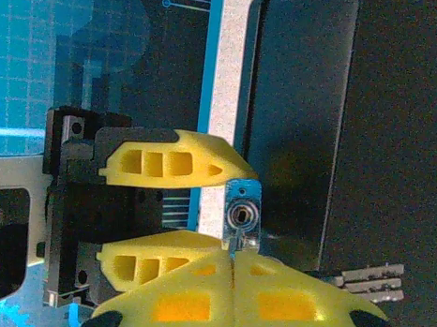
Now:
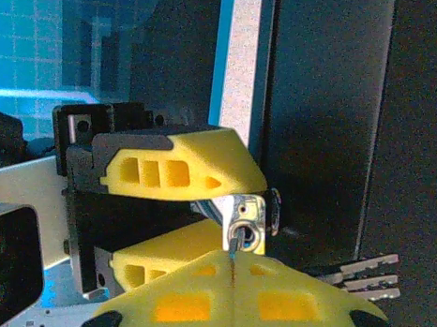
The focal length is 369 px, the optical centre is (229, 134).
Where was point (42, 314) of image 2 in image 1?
out of view
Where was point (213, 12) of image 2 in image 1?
[198, 56]
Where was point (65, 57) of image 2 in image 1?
[56, 97]
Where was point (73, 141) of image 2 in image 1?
moved
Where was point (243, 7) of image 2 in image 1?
[226, 50]
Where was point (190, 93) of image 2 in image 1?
hidden
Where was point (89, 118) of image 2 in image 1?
moved
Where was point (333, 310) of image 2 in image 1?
on the gripper
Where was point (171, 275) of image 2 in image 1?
on the gripper
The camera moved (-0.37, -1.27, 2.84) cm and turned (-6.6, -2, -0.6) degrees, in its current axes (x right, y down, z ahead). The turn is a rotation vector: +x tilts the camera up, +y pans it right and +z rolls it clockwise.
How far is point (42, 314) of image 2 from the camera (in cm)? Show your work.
Same point in image 1: out of view, so can't triangulate
Depth ≈ 44.3 cm
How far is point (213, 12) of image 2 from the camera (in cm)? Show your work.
Same point in image 1: (198, 56)
Lens distortion: small
Corrected for the turn = (198, 56) rotated by (6.6, 2, 0.6) degrees = (211, 10)
Shift in x = 211 - 213 = -2 px, too small to triangulate
Depth ≈ 76.5 cm
